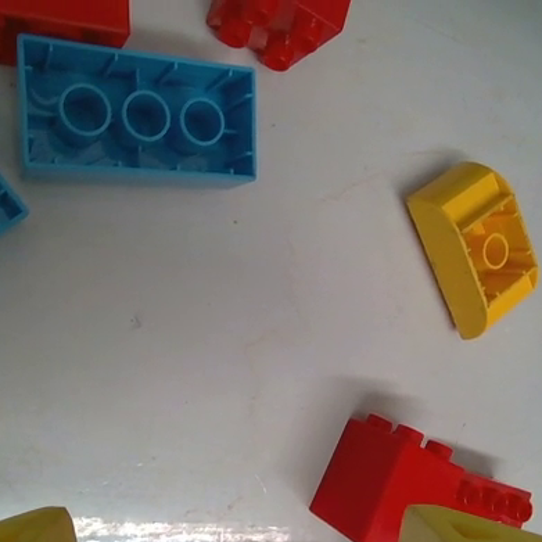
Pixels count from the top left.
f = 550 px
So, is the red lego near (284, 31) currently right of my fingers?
Yes
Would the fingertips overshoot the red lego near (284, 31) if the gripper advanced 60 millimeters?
No
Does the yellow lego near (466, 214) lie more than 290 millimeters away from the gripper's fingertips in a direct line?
No
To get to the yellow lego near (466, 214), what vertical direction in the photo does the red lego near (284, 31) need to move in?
Down
